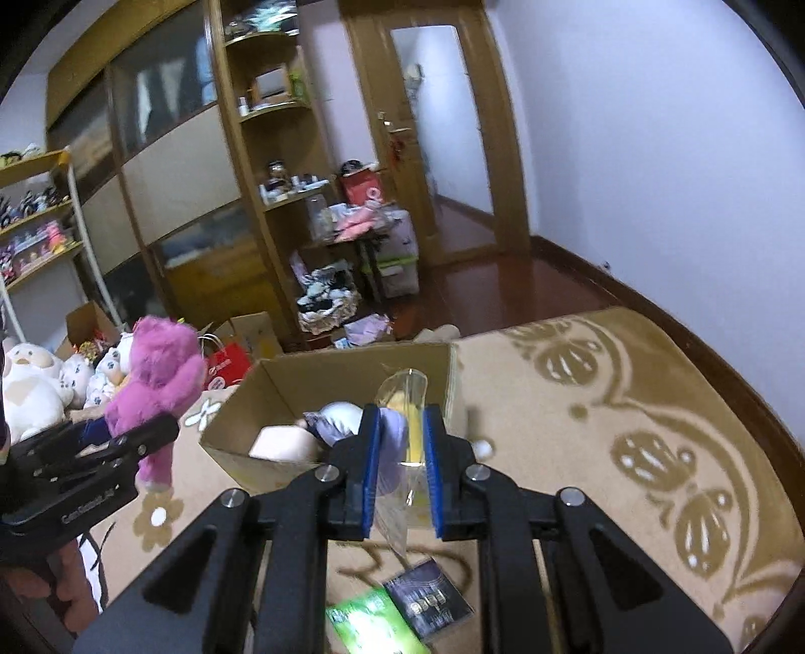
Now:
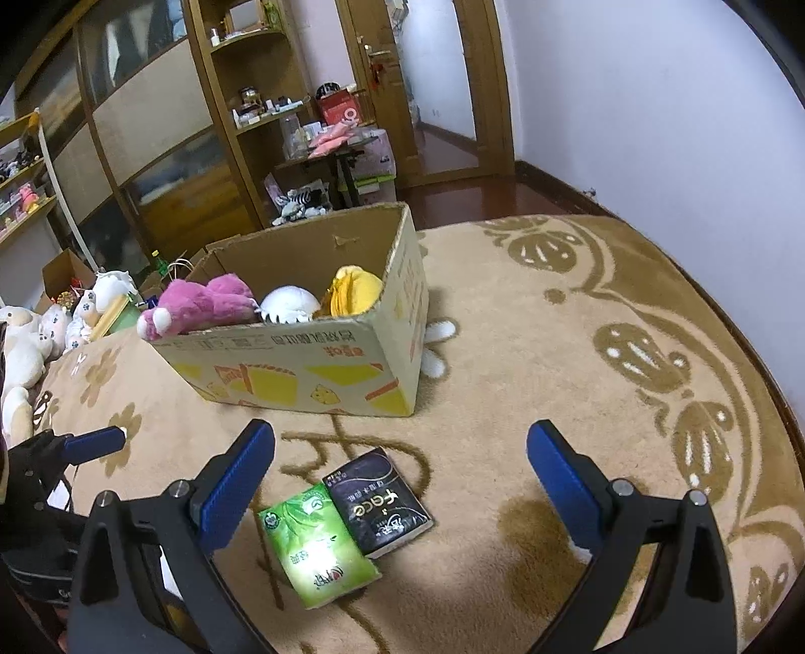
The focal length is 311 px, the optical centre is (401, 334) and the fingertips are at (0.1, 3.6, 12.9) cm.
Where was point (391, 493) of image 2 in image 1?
[442, 593]
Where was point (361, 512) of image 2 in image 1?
[418, 608]
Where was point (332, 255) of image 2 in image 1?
[379, 376]
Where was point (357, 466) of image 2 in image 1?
[413, 574]
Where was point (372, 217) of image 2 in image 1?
[420, 352]
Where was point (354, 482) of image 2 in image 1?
[410, 585]
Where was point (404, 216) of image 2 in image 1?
[452, 355]
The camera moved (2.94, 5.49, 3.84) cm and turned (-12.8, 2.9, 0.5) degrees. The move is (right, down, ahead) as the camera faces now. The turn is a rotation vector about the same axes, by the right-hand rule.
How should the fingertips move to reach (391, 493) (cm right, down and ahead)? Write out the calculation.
Match in image 1: (442, 593)
Lens distortion: too large to triangulate
Depth ≈ 17.5 cm
Right of the camera ≈ -0.6 cm
Down from the camera ≈ 9.9 cm
Offset = (right, down, depth) - fingertips = (-0.6, 9.9, 17.5) - (0.1, 3.6, 12.9) = (-0.7, 6.3, 4.6) cm
Between the fingers? no
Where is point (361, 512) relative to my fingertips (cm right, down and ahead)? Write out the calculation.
Match in image 1: (418, 608)
Lens distortion: too large to triangulate
Depth ≈ 16.8 cm
Right of the camera ≈ -2.4 cm
Down from the camera ≈ 11.0 cm
Offset = (right, down, depth) - fingertips = (-2.4, 11.0, 16.8) - (0.1, 3.6, 12.9) = (-2.5, 7.4, 3.9) cm
Between the fingers? no
